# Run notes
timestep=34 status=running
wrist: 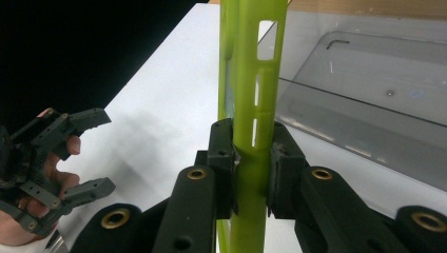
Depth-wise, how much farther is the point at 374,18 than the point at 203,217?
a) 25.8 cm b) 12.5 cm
a
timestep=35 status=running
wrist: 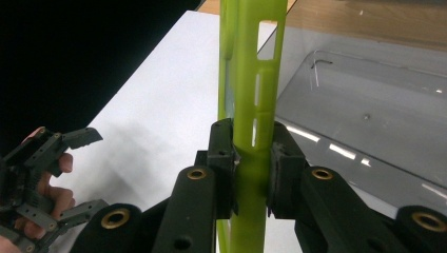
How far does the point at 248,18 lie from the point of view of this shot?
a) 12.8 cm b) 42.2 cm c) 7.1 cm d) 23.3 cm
c
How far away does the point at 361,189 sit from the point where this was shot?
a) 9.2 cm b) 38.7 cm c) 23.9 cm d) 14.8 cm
c
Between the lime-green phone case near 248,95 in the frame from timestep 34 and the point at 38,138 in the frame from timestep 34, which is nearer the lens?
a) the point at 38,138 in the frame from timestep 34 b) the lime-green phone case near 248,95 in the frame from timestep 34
b
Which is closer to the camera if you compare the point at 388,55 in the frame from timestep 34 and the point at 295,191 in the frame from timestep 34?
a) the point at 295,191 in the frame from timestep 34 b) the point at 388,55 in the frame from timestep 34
a
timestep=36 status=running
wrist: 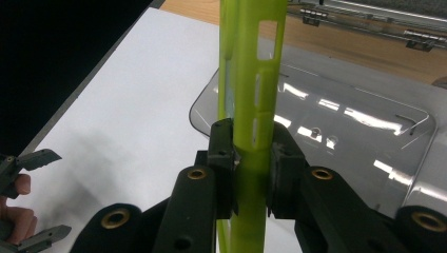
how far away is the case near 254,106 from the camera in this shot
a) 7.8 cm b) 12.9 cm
a
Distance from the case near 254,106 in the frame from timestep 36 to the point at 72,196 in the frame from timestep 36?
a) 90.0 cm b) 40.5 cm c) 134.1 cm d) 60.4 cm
b
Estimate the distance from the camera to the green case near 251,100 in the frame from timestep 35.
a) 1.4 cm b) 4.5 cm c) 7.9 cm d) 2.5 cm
c
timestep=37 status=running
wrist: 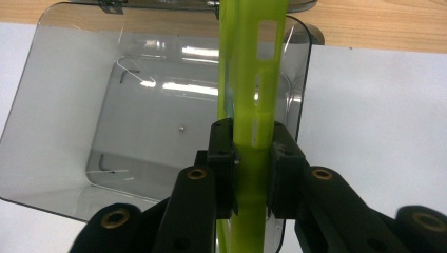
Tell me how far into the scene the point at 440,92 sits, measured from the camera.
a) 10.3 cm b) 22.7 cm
b
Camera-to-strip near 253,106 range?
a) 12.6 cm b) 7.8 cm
b
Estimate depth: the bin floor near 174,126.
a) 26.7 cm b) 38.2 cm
a
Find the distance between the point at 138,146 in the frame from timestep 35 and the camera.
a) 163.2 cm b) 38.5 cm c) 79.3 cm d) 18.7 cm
b
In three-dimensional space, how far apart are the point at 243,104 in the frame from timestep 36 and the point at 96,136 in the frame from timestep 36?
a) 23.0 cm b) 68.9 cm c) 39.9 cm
c
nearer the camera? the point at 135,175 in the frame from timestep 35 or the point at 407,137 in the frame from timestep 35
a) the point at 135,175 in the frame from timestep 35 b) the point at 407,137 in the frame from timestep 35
b
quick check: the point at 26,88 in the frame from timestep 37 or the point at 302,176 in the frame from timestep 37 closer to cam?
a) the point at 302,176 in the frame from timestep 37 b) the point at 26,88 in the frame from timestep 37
a
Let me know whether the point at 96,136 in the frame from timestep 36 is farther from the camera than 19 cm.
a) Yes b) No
a
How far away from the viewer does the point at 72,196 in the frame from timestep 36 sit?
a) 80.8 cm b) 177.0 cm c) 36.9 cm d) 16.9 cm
c
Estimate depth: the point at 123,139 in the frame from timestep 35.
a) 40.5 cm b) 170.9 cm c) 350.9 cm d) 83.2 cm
a
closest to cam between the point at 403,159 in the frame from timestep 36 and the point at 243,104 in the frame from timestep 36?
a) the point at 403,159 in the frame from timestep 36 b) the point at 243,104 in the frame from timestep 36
b
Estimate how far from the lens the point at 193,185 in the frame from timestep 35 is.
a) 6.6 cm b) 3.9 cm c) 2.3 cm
a
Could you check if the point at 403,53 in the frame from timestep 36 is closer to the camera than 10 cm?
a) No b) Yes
a
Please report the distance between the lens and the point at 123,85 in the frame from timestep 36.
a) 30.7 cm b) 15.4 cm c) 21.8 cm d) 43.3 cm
d
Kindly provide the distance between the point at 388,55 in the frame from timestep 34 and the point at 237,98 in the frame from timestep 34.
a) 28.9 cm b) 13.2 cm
a
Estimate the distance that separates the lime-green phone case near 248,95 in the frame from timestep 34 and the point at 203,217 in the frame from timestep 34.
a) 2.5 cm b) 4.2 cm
b
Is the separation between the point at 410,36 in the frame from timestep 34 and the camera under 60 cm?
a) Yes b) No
a
